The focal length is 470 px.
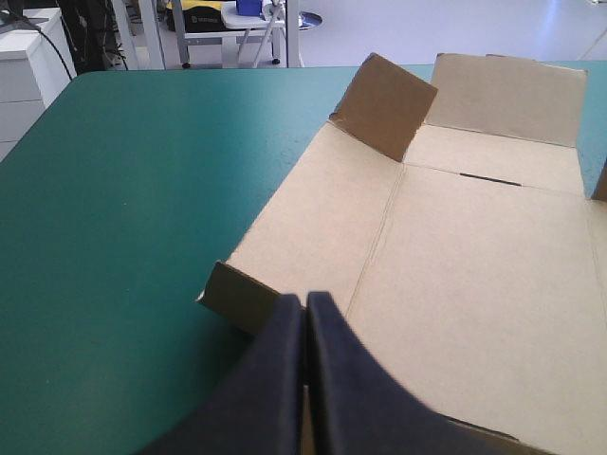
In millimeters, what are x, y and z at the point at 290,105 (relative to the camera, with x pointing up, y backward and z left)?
(133, -632, 12)

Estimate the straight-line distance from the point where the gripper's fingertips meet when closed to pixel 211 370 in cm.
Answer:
21.9

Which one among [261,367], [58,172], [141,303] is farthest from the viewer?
[58,172]

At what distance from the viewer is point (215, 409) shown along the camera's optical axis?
0.07 meters

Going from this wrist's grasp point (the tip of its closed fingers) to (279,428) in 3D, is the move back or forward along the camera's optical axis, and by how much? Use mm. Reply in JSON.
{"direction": "back", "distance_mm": 56}

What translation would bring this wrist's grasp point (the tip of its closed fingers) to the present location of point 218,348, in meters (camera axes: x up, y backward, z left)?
(-0.069, -0.208, 0.058)

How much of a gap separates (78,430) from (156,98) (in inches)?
18.35

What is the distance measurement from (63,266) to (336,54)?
2.72m

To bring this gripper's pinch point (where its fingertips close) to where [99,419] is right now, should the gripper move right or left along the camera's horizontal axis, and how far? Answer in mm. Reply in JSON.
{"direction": "left", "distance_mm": 124}

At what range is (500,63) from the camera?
0.47 m

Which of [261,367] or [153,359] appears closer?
[261,367]

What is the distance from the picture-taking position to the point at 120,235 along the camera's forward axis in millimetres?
422

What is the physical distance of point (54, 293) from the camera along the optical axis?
36.8 cm

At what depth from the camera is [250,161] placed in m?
0.52

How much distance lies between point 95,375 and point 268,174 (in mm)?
259

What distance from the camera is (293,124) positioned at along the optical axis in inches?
23.17

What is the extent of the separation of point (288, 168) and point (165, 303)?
8.27 inches

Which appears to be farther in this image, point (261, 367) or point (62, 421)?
point (62, 421)

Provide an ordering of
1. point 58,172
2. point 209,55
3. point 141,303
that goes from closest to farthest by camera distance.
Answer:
1. point 141,303
2. point 58,172
3. point 209,55

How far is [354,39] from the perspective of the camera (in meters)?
3.09

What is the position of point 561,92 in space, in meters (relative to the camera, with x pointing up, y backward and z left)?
(0.111, -0.468, -0.258)

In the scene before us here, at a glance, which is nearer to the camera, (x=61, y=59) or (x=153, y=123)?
(x=153, y=123)

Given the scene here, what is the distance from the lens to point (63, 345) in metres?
0.33

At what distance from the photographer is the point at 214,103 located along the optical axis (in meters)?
0.63

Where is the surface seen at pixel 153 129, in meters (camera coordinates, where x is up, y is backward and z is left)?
(0.092, -0.577, 0.180)

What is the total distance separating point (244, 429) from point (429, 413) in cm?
2.6

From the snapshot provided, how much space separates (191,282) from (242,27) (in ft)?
7.25
